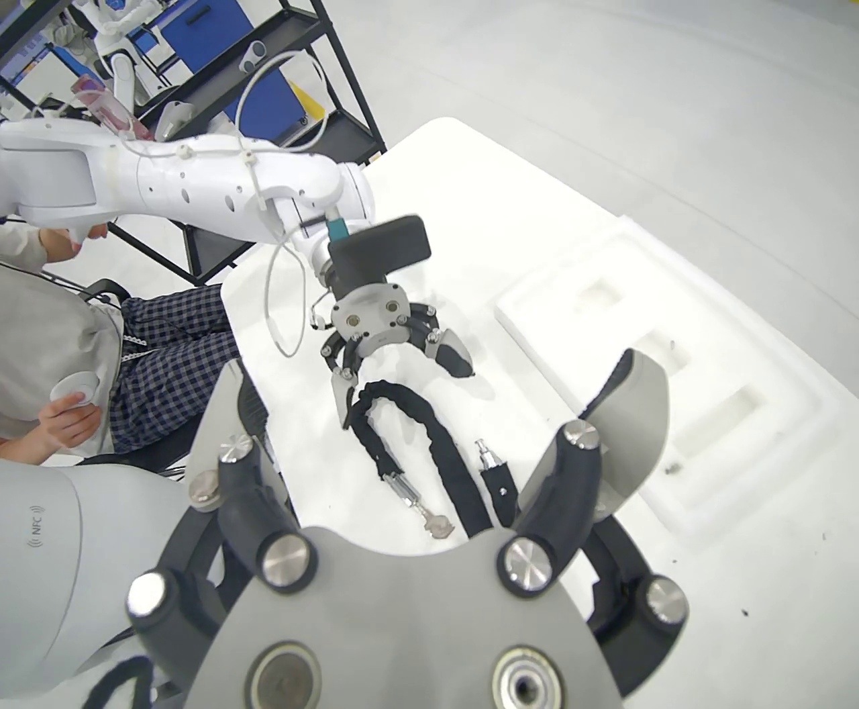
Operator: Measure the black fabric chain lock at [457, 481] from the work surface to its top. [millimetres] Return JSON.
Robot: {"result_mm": 23}
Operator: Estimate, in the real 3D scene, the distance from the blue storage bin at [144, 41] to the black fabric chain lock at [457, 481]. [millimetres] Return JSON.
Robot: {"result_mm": 4940}
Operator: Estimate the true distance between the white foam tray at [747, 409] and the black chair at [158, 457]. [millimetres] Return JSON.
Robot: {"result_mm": 1029}
